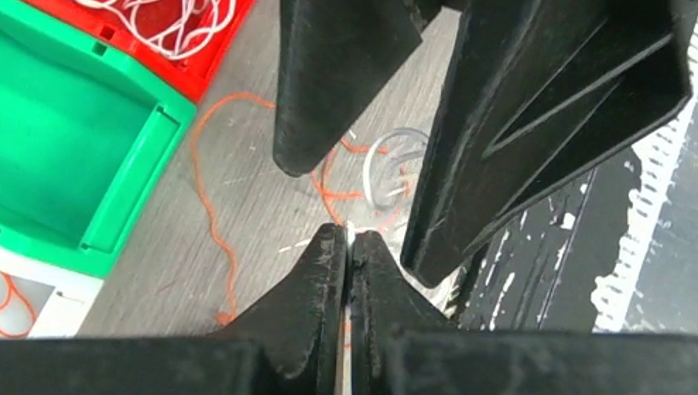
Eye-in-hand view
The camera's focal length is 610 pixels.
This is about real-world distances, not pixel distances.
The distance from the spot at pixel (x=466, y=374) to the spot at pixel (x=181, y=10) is 422 mm.
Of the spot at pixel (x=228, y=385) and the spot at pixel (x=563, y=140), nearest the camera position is the spot at pixel (x=228, y=385).
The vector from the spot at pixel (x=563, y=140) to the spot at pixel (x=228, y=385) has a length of 131 mm.
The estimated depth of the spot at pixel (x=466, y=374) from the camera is 34 mm.
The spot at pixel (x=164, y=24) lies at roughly 411 mm from the camera.
